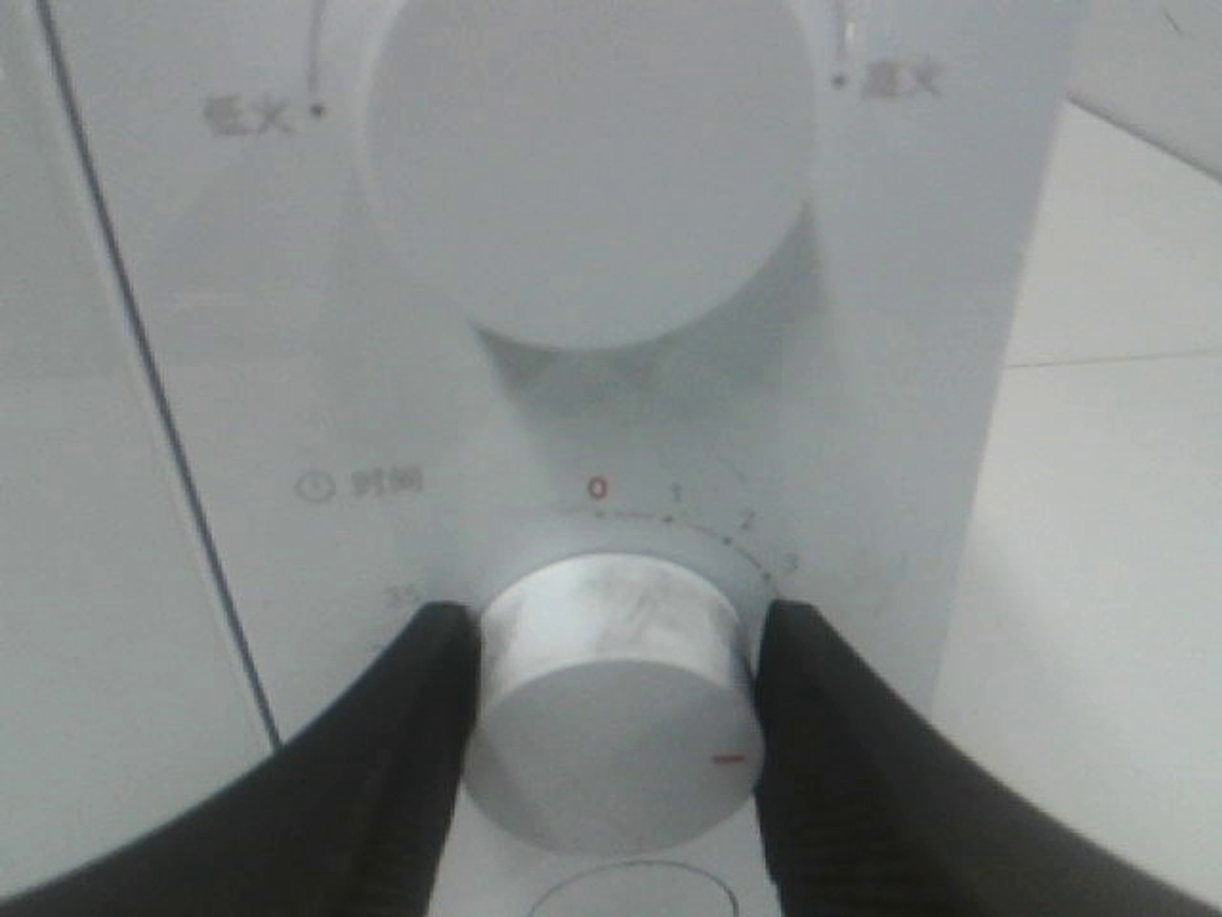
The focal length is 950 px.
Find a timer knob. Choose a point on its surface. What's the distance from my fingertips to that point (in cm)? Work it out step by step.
Where the fingertips would meet: at (613, 672), depth: about 12.0 cm
Timer knob: at (606, 736), depth: about 10.7 cm
Forward = object depth - fingertip depth = 10.7 - 12.0 = -1.3 cm
Right of the fingertips: about -0.1 cm
Down from the fingertips: about 0.4 cm
Distance = sqrt(forward^2 + right^2 + down^2) = sqrt((-1.3)^2 + (-0.1)^2 + 0.4^2) = 1.4 cm
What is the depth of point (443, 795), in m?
0.101
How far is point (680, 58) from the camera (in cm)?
6.9
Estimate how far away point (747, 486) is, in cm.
10.9
